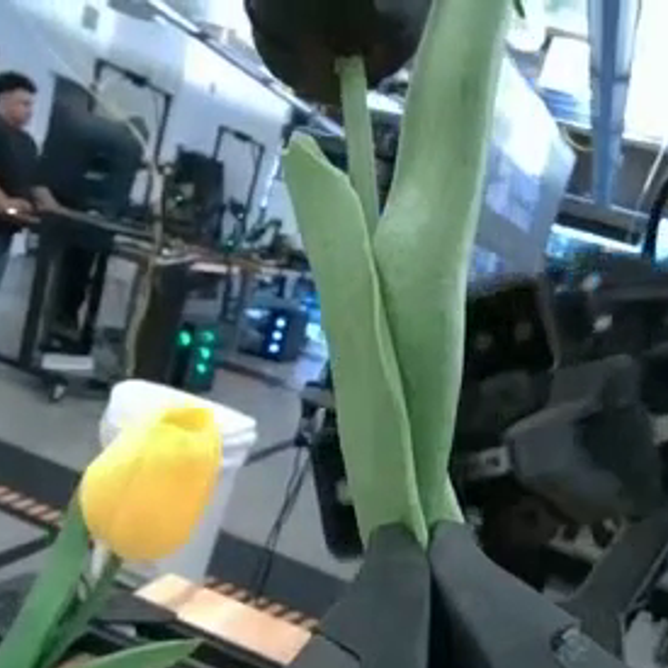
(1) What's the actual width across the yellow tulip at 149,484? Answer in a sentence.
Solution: A gripper closing on the yellow tulip at 149,484 needs an opening of about 44 millimeters.
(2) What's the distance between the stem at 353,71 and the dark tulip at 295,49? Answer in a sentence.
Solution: From the stem at 353,71 to the dark tulip at 295,49 it is 12 millimeters.
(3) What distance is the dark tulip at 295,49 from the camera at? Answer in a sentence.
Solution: The dark tulip at 295,49 appears at a camera distance of 146 millimeters.
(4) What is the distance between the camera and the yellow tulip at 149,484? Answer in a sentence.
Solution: The camera is separated from the yellow tulip at 149,484 by 206 millimeters.
